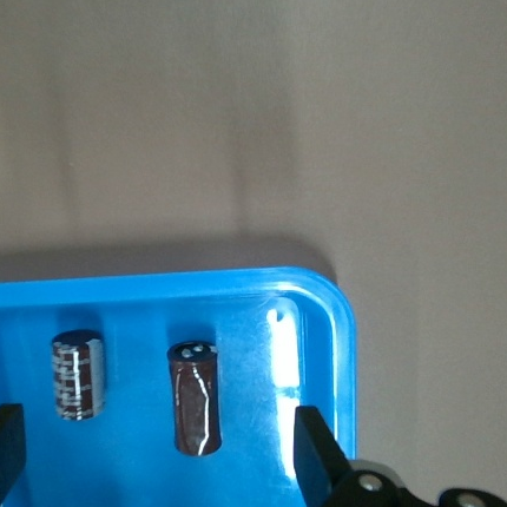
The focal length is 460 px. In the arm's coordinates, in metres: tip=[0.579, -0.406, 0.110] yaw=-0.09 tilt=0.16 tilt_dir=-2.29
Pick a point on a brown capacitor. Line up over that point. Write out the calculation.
Brown capacitor: pixel (192, 361)
Going straight down, the gripper lands at: (188, 319)
Offset right in the image ≈ 0.005 m
Offset up in the image ≈ -0.014 m
Image right, in the arm's axes = (cos(yaw), sin(yaw)) = (cos(-0.09), sin(-0.09)) = (0.996, -0.090)
Image up, in the arm's axes = (-sin(yaw), cos(yaw)) = (0.090, 0.996)
Move = offset right × image right + offset up × image up = 0.005 × (0.996, -0.090) + (-0.014) × (0.090, 0.996) = (0.004, -0.014) m
Goal = tip + move = (0.579, -0.406) + (0.004, -0.014) = (0.583, -0.420) m
Distance to move = √(0.004² + (-0.014)²) = 0.015 m
Lined up before the move (within 0.02 m)? 0.015 < 0.02, so yes
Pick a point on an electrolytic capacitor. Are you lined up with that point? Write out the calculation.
Electrolytic capacitor: pixel (78, 349)
Going straight down, the gripper lands at: (188, 319)
Offset right in the image ≈ -0.060 m
Offset up in the image ≈ -0.009 m
Image right, in the arm's axes = (cos(yaw), sin(yaw)) = (cos(-0.09), sin(-0.09)) = (0.996, -0.090)
Image up, in the arm's axes = (-sin(yaw), cos(yaw)) = (0.090, 0.996)
Move = offset right × image right + offset up × image up = -0.060 × (0.996, -0.090) + (-0.009) × (0.090, 0.996) = (-0.061, -0.004) m
Goal = tip + move = (0.579, -0.406) + (-0.061, -0.004) = (0.518, -0.410) m
Distance to move = √((-0.061)² + (-0.004)²) = 0.061 m
Lined up (within 0.02 m)? 0.061 ≥ 0.02, so no
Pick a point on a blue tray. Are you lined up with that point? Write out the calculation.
Blue tray: pixel (109, 473)
Going straight down, the gripper lands at: (188, 319)
Offset right in the image ≈ -0.055 m
Offset up in the image ≈ -0.111 m
Image right, in the arm's axes = (cos(yaw), sin(yaw)) = (cos(-0.09), sin(-0.09)) = (0.996, -0.090)
Image up, in the arm's axes = (-sin(yaw), cos(yaw)) = (0.090, 0.996)
Move = offset right × image right + offset up × image up = -0.055 × (0.996, -0.090) + (-0.111) × (0.090, 0.996) = (-0.065, -0.106) m
Goal = tip + move = (0.579, -0.406) + (-0.065, -0.106) = (0.514, -0.512) m
Distance to move = √((-0.065)² + (-0.106)²) = 0.124 m
Lined up (within 0.02 m)? 0.124 ≥ 0.02, so no
